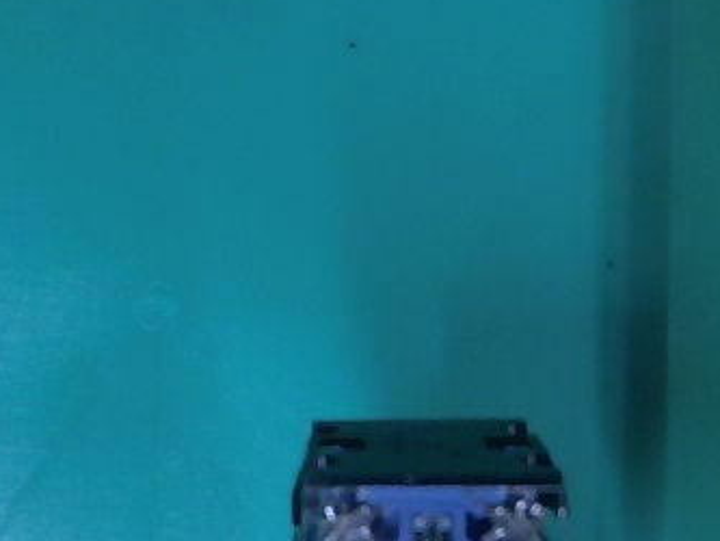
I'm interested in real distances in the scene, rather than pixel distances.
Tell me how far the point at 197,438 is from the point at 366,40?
0.294 feet

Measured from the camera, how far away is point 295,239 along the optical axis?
210mm

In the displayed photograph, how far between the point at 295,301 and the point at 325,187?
2.5 cm

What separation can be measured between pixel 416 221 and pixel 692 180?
5.7cm

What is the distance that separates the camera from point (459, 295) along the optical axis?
210 mm

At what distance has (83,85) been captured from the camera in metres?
0.211

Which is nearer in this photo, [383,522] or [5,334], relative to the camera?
[383,522]

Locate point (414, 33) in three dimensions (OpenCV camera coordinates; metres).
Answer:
(0.011, -0.049, 0.214)

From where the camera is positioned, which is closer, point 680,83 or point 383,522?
point 383,522

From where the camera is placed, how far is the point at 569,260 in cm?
21.1

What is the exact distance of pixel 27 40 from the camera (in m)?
0.211

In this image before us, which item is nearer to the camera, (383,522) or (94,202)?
(383,522)

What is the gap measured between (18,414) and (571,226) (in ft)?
0.397

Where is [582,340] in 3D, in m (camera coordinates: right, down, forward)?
(0.047, 0.015, 0.210)

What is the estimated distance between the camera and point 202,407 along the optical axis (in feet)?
0.678

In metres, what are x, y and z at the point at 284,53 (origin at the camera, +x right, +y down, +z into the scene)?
(-0.016, -0.045, 0.213)

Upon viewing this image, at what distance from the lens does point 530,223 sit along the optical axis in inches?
8.33

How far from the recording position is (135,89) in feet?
0.693

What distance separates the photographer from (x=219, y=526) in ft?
0.672

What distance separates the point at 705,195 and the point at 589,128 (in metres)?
0.028
